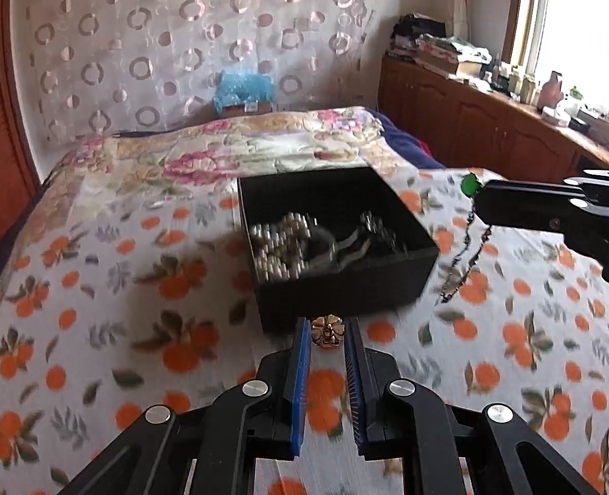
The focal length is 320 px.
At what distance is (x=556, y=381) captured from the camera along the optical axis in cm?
17.8

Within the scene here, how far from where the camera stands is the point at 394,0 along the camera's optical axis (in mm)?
1641

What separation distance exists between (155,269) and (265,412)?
0.225 m

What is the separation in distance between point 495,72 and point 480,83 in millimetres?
242

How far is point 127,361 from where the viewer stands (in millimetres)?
192

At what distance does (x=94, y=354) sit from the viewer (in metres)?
0.192

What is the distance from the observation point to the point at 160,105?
5.567ft

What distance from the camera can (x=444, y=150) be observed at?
164.4 centimetres

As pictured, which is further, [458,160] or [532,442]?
[458,160]

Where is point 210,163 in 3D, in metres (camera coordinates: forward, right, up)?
(1.027, -0.323, 0.284)

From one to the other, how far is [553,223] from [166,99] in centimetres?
206.3

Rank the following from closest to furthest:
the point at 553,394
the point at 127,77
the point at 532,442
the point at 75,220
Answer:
the point at 532,442
the point at 553,394
the point at 75,220
the point at 127,77

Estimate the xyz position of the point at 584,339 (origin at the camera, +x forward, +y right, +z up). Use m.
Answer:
(0.204, 0.263, -0.089)

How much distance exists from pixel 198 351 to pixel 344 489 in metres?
0.131

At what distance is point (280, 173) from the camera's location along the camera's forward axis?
0.277 meters

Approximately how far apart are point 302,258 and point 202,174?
813 millimetres

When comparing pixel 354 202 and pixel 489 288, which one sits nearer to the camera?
pixel 489 288

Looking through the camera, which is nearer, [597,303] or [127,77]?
[597,303]

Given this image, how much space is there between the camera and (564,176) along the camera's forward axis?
961mm

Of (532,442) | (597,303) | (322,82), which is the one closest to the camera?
(532,442)

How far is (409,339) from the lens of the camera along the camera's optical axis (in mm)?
218

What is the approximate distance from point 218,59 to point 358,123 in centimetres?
104.2

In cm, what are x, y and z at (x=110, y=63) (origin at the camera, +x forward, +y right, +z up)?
(139.6, -117.9, 108.0)
